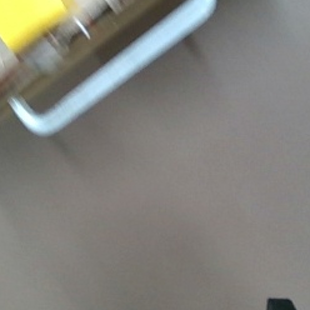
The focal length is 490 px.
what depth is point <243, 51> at 46.4 cm
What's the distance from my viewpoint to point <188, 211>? 49.5 cm
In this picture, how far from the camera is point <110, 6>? 30.8 cm
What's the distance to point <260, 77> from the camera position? 46.6 cm
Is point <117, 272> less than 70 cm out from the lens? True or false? True
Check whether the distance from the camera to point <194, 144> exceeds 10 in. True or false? True
